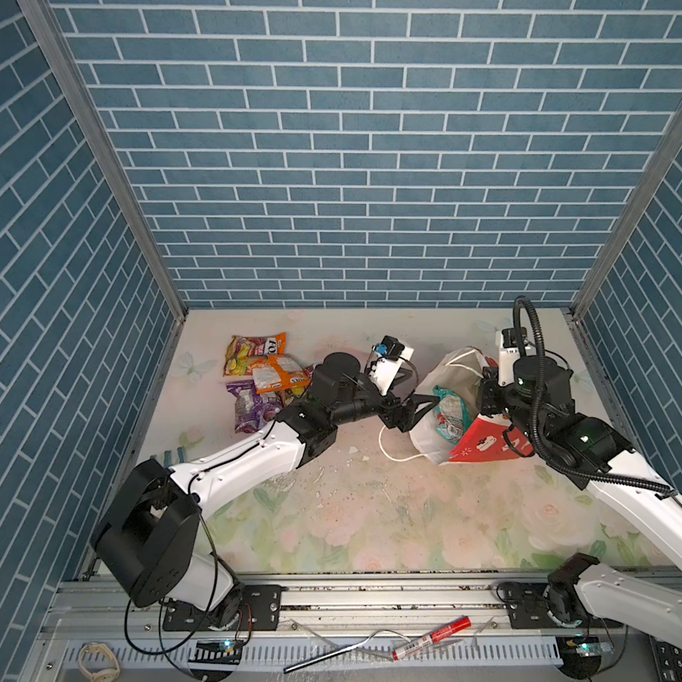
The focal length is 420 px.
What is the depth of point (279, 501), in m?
0.881
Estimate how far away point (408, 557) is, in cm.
81.3
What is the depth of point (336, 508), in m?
0.874
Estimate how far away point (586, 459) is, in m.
0.509
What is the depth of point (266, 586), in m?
0.771
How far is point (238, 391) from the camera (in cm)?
100.8
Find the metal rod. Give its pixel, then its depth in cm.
(342, 651), 70.0 cm
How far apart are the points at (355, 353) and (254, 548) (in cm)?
53.3
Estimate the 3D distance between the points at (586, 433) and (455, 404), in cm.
38.5
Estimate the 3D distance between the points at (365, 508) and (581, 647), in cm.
44.2
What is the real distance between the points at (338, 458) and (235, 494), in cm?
45.0
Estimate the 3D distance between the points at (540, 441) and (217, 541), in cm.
65.1
